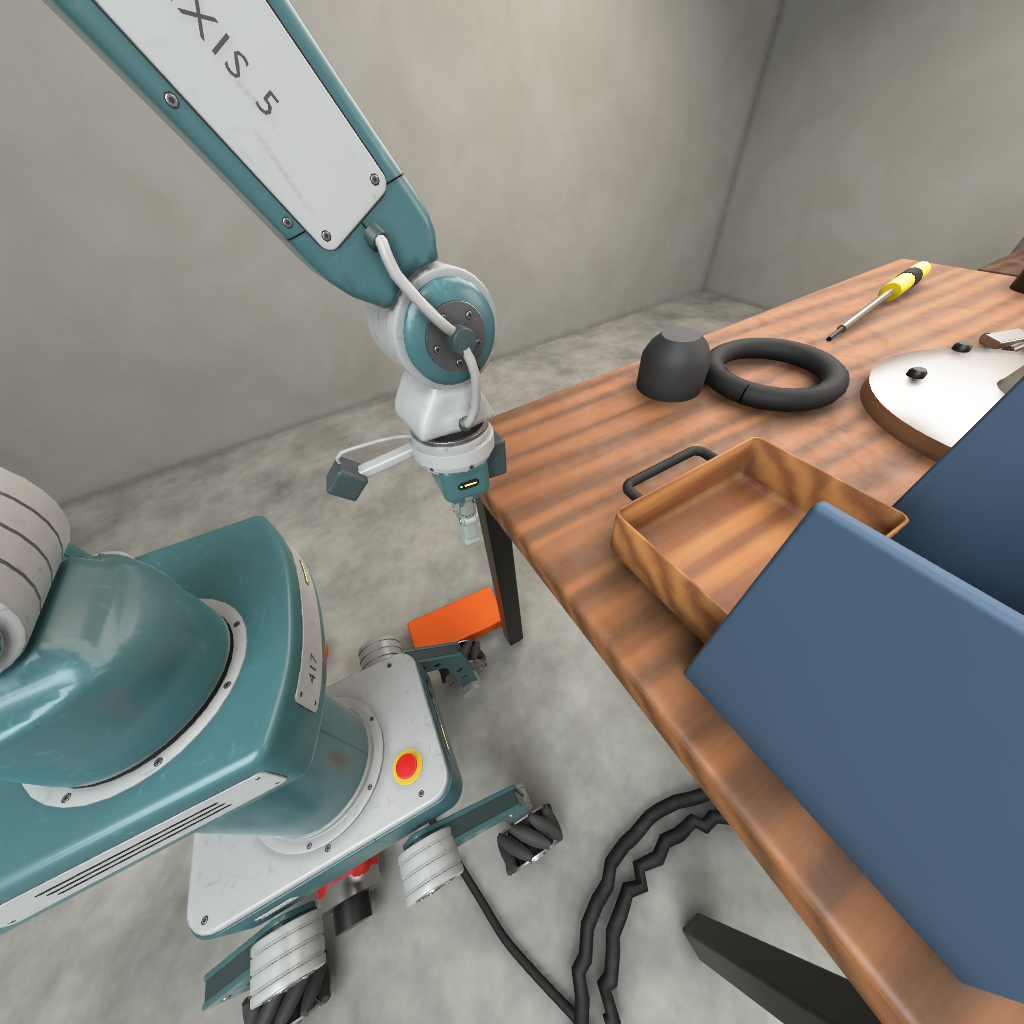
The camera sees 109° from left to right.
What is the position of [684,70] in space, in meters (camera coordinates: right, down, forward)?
(0.961, -2.460, 2.030)

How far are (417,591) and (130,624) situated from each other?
1.095m

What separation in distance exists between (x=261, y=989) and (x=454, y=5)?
111.89 inches

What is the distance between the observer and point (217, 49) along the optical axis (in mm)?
128

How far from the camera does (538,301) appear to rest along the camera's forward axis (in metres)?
2.435

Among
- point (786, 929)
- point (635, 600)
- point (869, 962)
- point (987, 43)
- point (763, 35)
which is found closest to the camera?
point (869, 962)

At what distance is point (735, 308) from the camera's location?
284.0 centimetres

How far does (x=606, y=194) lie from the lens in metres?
2.231

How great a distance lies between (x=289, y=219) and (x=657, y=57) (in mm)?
3008

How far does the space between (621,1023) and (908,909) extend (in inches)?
33.41

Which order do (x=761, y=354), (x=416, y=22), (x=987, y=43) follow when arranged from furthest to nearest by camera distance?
(x=987, y=43) > (x=416, y=22) > (x=761, y=354)

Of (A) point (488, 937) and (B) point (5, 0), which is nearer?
(A) point (488, 937)

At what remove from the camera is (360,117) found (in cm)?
15.7

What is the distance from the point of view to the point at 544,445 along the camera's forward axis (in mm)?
563

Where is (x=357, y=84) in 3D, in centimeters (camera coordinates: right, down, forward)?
(-62.0, -171.7, 146.3)

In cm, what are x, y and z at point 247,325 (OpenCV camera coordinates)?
(-126.9, -89.5, 174.9)

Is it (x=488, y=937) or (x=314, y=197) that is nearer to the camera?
(x=314, y=197)

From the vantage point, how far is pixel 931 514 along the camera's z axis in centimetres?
34.2

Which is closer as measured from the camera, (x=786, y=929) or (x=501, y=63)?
(x=786, y=929)

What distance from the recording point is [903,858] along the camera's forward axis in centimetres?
20.3

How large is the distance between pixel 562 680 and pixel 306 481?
1.515 m

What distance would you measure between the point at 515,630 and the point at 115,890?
1.099 metres

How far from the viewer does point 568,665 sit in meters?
1.114
